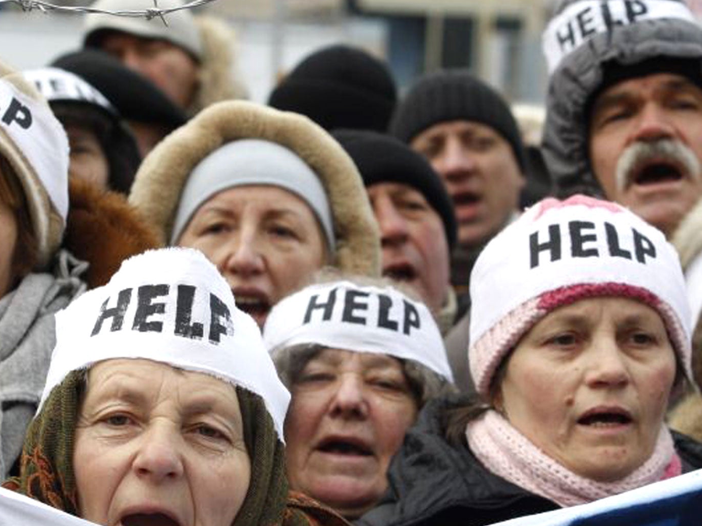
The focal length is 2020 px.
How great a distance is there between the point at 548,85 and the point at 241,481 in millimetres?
2443

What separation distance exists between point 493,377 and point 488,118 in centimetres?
238

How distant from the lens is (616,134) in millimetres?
4981

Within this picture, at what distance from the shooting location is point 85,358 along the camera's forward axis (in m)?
3.05

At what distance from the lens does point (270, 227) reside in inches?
176

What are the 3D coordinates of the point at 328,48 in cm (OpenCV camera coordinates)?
(-7, -69, 656)

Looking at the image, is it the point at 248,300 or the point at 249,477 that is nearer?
the point at 249,477

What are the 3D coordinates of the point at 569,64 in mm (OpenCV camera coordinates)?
(547, -497, 5068)

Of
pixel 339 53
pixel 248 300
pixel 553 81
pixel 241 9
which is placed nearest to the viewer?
pixel 248 300

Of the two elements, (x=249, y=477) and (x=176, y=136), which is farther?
(x=176, y=136)

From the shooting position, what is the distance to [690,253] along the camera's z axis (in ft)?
14.3

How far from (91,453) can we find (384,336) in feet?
3.83

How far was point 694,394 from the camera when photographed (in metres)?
4.28

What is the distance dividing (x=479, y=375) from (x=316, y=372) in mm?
524

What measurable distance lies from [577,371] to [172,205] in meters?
1.44

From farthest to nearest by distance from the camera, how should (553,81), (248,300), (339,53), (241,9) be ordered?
(241,9) → (339,53) → (553,81) → (248,300)

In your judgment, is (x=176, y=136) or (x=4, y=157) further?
(x=176, y=136)

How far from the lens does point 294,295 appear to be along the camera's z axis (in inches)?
163

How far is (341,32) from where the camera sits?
2987 centimetres

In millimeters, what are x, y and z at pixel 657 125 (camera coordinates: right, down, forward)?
(745, -333, 4927)

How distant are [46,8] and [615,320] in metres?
1.13

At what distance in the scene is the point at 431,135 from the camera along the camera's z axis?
5853 mm

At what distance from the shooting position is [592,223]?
3576mm
